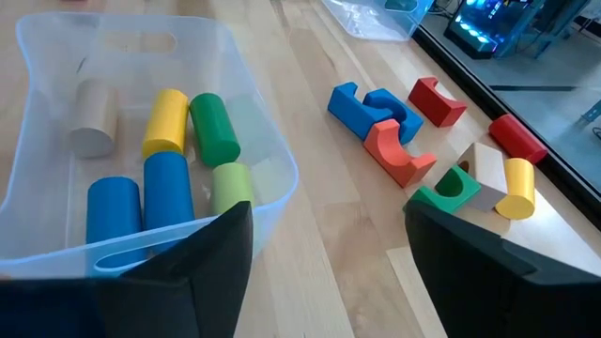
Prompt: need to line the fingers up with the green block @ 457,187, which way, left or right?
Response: right

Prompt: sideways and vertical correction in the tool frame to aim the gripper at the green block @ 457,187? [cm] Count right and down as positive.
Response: 13, 5

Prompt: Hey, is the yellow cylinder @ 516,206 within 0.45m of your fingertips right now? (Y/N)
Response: Y

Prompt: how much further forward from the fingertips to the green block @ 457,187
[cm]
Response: 15

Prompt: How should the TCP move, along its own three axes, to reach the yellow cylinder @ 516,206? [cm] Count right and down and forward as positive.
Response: 18, 7, 15

